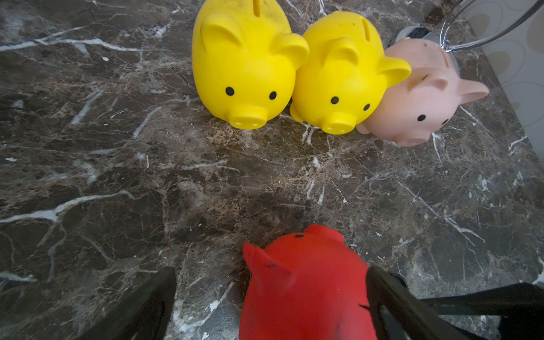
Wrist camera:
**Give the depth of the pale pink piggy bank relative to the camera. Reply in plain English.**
That's 20.2 cm.

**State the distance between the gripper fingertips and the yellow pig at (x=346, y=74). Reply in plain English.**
About 16.6 cm straight-line.

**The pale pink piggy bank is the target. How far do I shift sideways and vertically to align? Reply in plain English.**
Move 15.8 cm to the right and 5.4 cm up to align with the pale pink piggy bank.

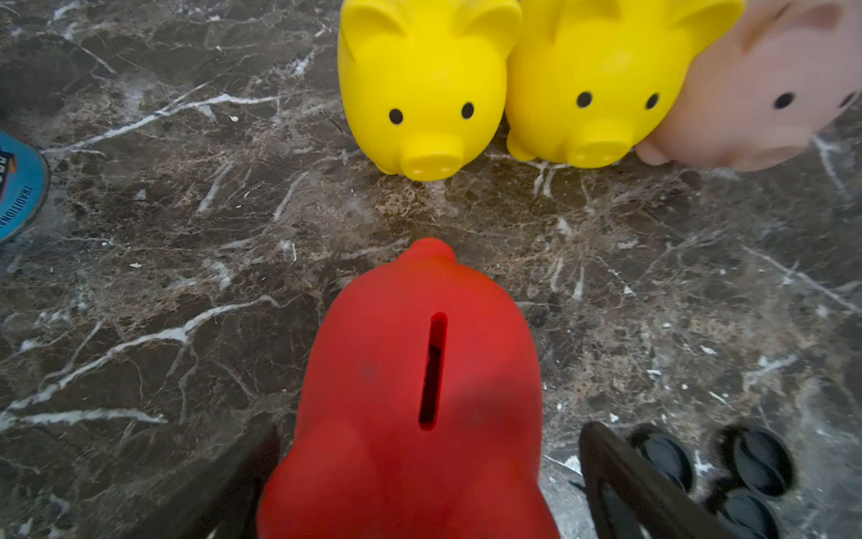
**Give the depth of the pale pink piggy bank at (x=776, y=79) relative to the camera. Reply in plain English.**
That's 15.6 cm.

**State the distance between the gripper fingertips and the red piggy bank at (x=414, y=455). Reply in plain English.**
About 1.0 cm straight-line.

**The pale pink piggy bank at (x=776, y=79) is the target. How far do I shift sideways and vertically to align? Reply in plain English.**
Move 18.1 cm to the right and 9.9 cm up to align with the pale pink piggy bank at (x=776, y=79).

